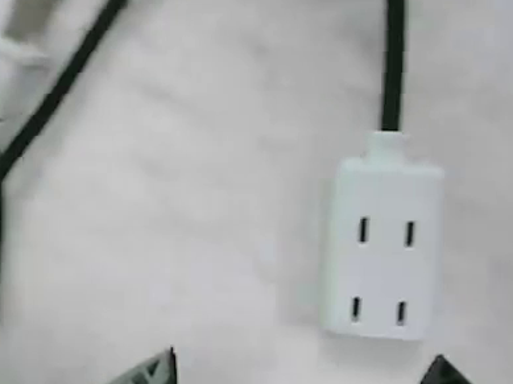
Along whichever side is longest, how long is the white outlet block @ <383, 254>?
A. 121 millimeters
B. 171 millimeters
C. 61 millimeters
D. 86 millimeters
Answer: C
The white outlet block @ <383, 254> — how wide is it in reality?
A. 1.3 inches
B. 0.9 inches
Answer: A
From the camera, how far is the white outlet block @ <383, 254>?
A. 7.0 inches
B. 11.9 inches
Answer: A
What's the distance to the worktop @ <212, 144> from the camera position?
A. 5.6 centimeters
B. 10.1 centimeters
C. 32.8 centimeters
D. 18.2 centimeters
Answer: D
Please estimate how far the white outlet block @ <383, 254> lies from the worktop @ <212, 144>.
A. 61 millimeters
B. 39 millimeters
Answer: A
